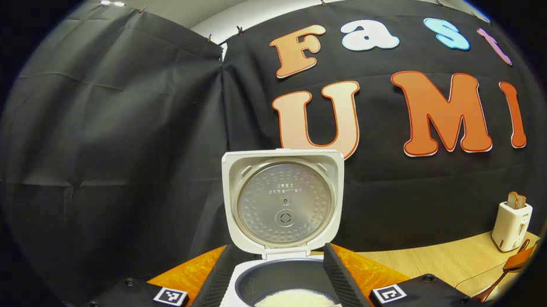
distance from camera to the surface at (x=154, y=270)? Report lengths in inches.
17.8 inches
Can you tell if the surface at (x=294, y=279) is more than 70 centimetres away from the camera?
no
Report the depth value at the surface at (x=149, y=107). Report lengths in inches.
23.6 inches
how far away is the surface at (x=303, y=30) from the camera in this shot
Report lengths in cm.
71.7 centimetres
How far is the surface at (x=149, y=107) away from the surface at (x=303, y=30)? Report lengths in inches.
31.1 inches
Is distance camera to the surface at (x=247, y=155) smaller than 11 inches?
no
